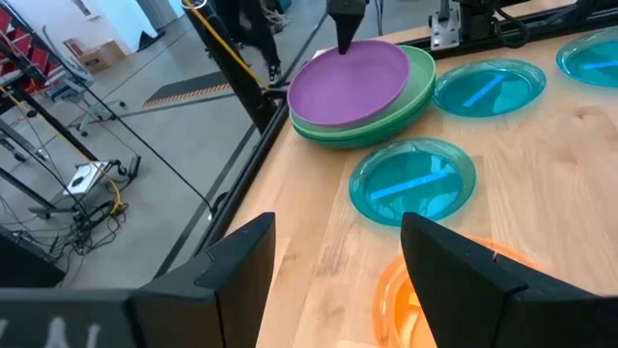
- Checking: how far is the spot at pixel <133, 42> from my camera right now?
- That's 5.656 m.
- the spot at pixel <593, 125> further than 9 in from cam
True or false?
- True
